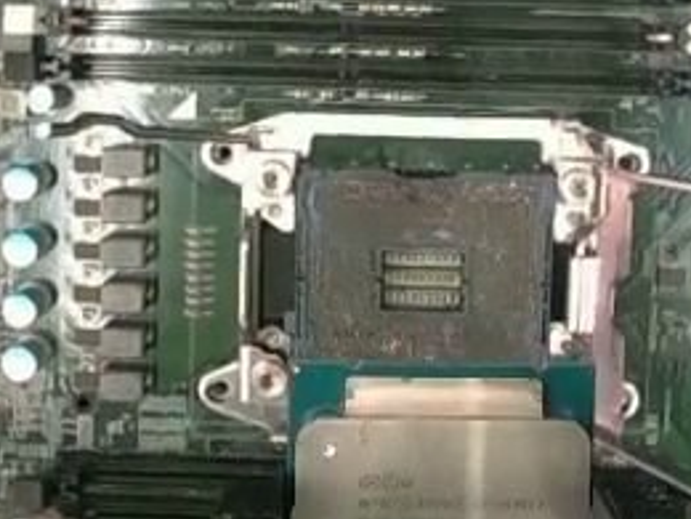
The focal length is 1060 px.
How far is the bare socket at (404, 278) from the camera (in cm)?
24.3
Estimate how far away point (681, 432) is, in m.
0.249
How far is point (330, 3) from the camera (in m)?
0.241
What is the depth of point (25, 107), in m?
0.242
